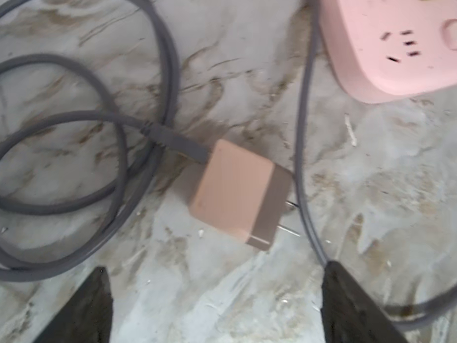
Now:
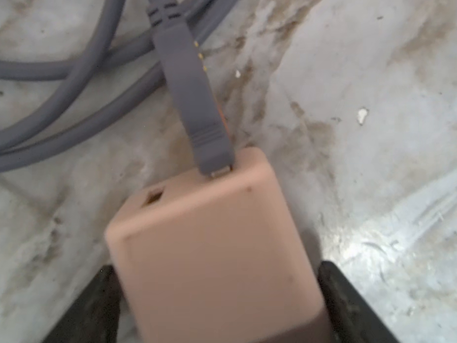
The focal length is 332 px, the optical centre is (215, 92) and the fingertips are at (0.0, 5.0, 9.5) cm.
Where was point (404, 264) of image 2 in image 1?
[226, 316]
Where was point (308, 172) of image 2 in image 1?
[174, 265]
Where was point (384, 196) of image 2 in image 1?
[214, 276]
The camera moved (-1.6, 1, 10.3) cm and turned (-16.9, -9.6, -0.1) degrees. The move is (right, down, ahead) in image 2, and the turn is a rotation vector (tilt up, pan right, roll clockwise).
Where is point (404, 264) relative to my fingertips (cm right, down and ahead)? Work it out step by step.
Match in image 1: (226, 316)
Lens distortion: small
Corrected for the turn = (226, 316) rotated by (16.9, 9.6, 0.1) degrees = (277, 197)
Parallax in x = 277 - 404 = -127 px
Pixels from centre = 277 - 215 = 62 px
Depth = (focal length * move right - pixels from centre * move ahead) / parallax = (332 * (-1.6) - 62 * 10.3) / (-127) = (-531.2 - 638.6) / (-127) = -1169.8 / (-127) = 9.2 cm
Right of the camera ≈ 5.3 cm
Down from the camera ≈ 4.4 cm
From the fingertips = (right, down, depth) - fingertips = (5.3, 4.4, 9.2) - (0.0, 5.0, 9.5) = (5.3, -0.6, -0.3) cm
Between the fingers? no
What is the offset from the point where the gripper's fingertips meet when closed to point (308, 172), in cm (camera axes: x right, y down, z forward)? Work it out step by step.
Match in image 1: (174, 265)
Lens distortion: small
Corrected for the turn = (174, 265) rotated by (16.9, 9.6, 0.1) degrees = (231, 153)
Parallax in x = 231 - 308 = -77 px
Pixels from centre = 231 - 215 = 16 px
Depth = (focal length * move right - pixels from centre * move ahead) / parallax = (332 * (-1.6) - 16 * 10.3) / (-77) = (-531.2 - 164.8) / (-77) = -696 / (-77) = 9.0 cm
Right of the camera ≈ 2.5 cm
Down from the camera ≈ 2.0 cm
From the fingertips = (right, down, depth) - fingertips = (2.5, 2.0, 9.0) - (0.0, 5.0, 9.5) = (2.5, -3.0, -0.5) cm
Between the fingers? no
